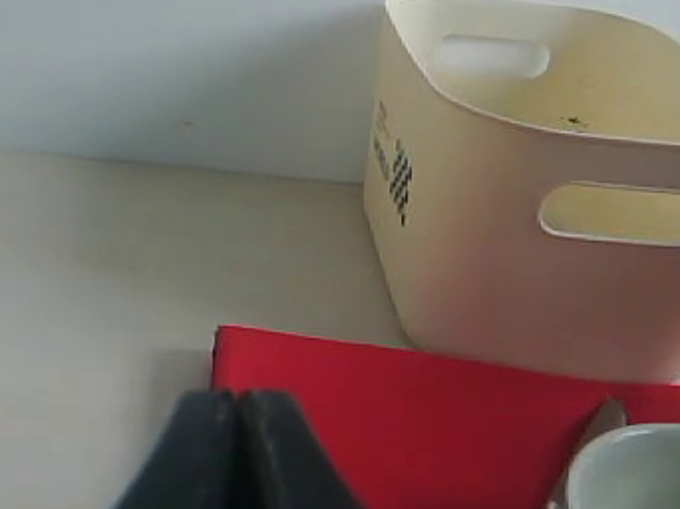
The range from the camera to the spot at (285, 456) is 0.098 metres.
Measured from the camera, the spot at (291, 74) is 0.662 metres away.
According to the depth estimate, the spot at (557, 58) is 0.674 metres from the camera.
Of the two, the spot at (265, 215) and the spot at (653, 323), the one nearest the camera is the spot at (653, 323).
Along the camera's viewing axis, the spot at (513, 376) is 0.504 metres out.
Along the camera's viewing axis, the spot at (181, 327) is 0.507 metres out.
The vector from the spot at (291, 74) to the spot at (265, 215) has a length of 0.101 metres.
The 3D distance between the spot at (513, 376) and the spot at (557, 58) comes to 0.264 metres.
